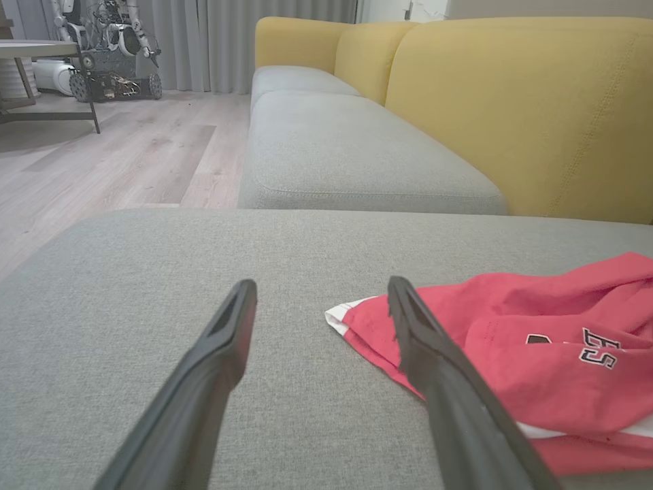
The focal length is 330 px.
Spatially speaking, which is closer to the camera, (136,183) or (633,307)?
(633,307)

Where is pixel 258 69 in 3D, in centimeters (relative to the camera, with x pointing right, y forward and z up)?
(-50.2, 248.8, 129.7)

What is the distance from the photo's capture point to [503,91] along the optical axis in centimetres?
79.7

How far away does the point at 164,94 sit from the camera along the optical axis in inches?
121.07

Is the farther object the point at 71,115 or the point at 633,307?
the point at 71,115

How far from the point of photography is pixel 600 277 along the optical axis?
263 mm

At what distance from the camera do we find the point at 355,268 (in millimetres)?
338

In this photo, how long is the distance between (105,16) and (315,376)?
3530 millimetres

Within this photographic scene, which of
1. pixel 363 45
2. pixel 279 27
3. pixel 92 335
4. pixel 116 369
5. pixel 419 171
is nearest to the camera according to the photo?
pixel 116 369

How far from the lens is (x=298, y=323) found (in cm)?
26.8

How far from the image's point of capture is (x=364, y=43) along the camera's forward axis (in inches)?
72.79

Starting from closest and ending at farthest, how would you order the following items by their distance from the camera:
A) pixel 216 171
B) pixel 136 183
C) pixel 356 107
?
pixel 356 107 < pixel 136 183 < pixel 216 171

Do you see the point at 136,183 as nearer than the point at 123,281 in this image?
No

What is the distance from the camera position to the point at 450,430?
6.4 centimetres

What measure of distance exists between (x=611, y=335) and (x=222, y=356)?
25.0 centimetres

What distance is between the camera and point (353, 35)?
2.13m

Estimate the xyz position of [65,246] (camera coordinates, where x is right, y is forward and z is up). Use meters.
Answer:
(-0.291, 0.358, -0.002)

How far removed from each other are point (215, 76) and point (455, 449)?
12.690 ft

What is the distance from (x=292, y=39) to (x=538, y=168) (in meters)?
2.42

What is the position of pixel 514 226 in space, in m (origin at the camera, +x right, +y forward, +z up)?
(0.263, 0.469, 0.026)

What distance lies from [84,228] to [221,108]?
2649 mm

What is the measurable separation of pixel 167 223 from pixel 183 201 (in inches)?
36.71

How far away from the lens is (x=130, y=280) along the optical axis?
0.30 m
